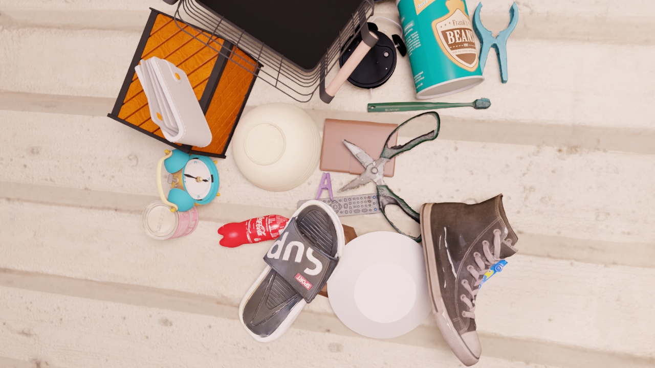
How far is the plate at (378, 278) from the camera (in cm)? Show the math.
Opposite edges: (378, 231), (378, 338)
Actual size across the line of sight ~ 16.5 cm
Size in pixels = 338 - 231 = 107 px
Focal length ~ 470 px
Distance = focal length * actual size / size in pixels = 470 * 16.5 / 107 = 72.5 cm
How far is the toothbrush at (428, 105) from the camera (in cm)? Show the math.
Opposite edges: (367, 107), (491, 103)
Actual size across the line of sight ~ 19.4 cm
Size in pixels = sqrt((491 - 367)**2 + (107 - 103)**2) = 124 px
Distance = focal length * actual size / size in pixels = 470 * 19.4 / 124 = 73.5 cm
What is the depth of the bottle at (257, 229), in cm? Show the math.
Opposite edges: (218, 233), (289, 219)
Actual size across the line of sight ~ 11.9 cm
Size in pixels = sqrt((289 - 218)**2 + (233 - 219)**2) = 72 px
Distance = focal length * actual size / size in pixels = 470 * 11.9 / 72 = 77.7 cm
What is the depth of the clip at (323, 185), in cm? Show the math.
Opposite edges: (328, 172), (315, 199)
Actual size across the line of sight ~ 4.8 cm
Size in pixels = sqrt((328 - 315)**2 + (199 - 172)**2) = 30 px
Distance = focal length * actual size / size in pixels = 470 * 4.8 / 30 = 75.2 cm
